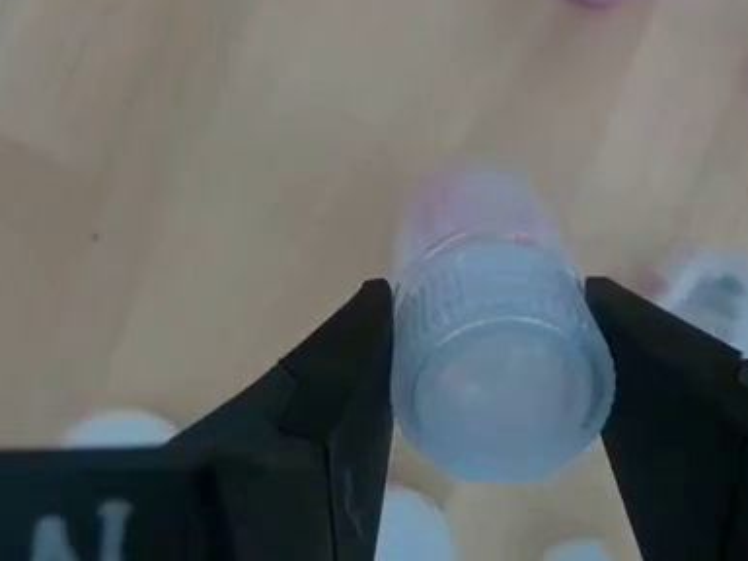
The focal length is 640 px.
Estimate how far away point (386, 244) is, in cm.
16.4
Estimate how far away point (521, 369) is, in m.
0.084
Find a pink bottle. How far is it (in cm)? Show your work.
Pixel: (489, 328)
Edges: (394, 327), (597, 327)
Span in pixels = 597 − 394 = 203 px
Physical span ≈ 2.8 cm
Distance = focal length × physical span / span in pixels = 640 × 2.8 / 203 = 8.8 cm
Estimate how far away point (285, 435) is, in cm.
6.0
